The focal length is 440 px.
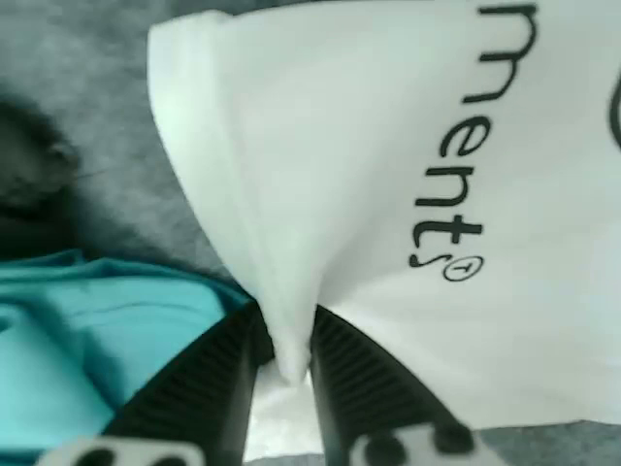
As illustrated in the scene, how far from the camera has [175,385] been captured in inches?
3.65

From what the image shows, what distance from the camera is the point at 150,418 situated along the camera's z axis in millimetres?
84
